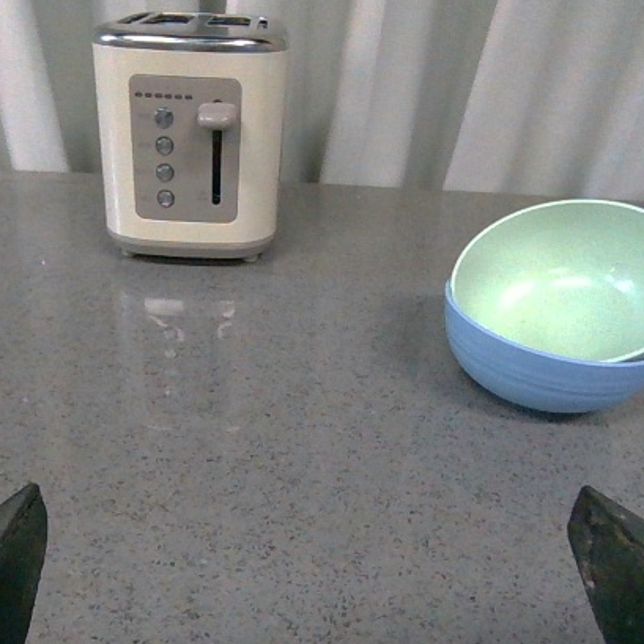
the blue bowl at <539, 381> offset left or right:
0.157 meters to the right
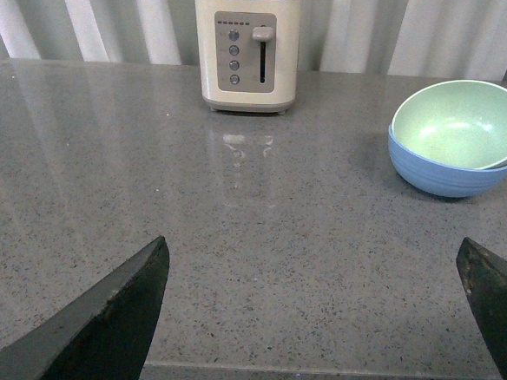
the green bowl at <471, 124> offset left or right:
0.224 meters to the right
